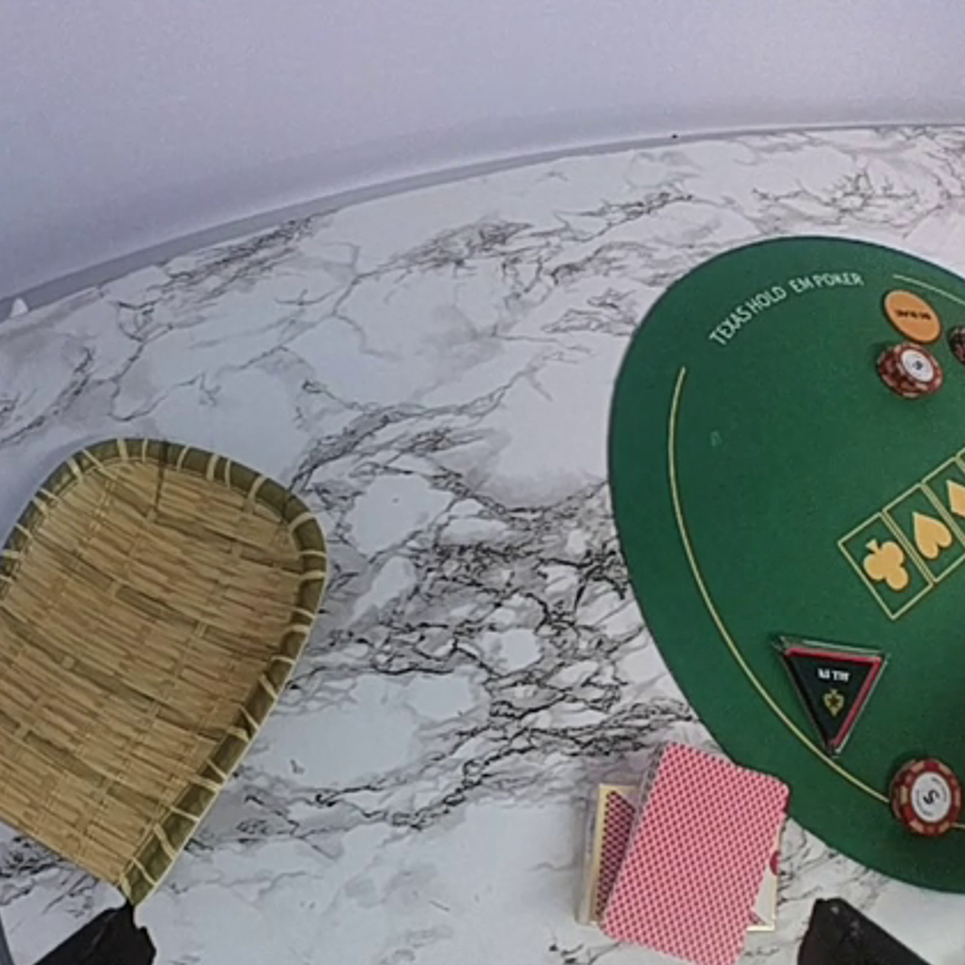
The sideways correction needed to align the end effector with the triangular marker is 192 mm to the right.
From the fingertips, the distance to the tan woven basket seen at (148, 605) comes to 322 mm.
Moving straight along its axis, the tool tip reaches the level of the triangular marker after 254 mm.
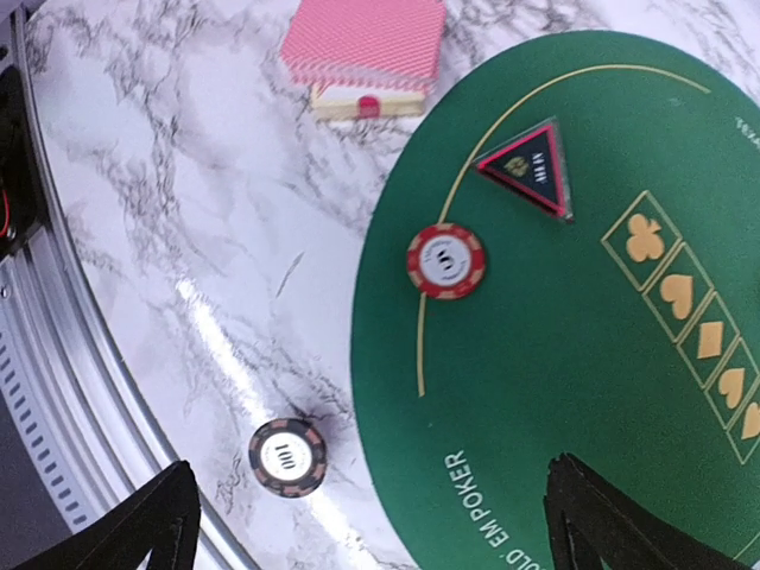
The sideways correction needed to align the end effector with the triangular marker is 93 mm to the right.
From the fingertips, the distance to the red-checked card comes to 219 mm.
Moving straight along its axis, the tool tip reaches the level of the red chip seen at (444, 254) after 134 mm.
